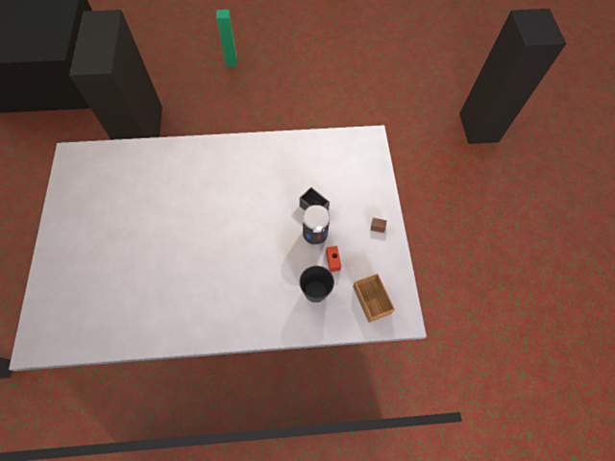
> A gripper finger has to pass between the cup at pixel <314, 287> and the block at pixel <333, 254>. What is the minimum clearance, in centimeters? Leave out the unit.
3.0
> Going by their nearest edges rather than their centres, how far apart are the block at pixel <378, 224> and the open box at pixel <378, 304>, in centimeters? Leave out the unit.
14.6
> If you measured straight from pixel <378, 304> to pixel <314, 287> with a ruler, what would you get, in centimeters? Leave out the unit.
17.9
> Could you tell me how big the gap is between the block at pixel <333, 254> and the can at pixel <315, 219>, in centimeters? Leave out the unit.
2.8
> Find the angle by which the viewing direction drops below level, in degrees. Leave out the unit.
64
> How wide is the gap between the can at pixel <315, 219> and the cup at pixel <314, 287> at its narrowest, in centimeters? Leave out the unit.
9.4
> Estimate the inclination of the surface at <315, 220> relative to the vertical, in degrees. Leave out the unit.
90
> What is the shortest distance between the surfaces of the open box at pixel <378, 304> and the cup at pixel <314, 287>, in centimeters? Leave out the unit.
6.4
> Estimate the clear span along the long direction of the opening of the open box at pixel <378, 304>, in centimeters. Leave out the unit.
10.2
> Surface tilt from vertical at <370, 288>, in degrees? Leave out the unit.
90
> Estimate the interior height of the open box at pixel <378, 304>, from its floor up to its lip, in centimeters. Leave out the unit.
4.3
